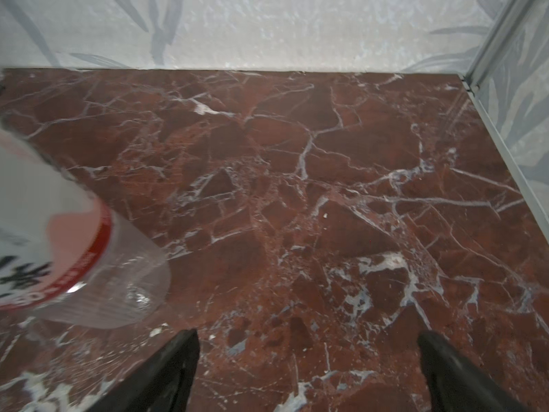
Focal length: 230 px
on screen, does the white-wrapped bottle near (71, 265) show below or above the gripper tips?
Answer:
above
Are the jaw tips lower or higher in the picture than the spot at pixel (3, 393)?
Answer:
higher
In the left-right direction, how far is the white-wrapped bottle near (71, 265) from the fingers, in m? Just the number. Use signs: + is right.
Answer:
-0.133
